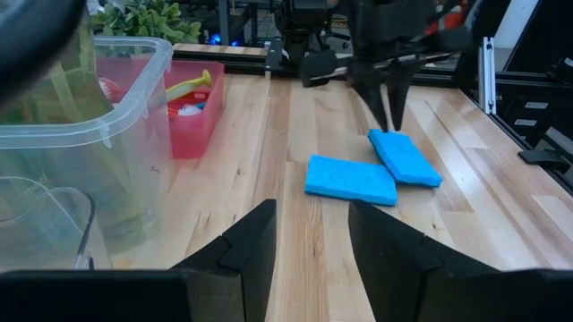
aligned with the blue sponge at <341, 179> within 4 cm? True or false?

False

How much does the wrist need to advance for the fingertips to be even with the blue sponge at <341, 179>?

22 cm

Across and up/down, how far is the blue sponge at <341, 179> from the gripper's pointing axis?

Right: 5 cm, then down: 8 cm

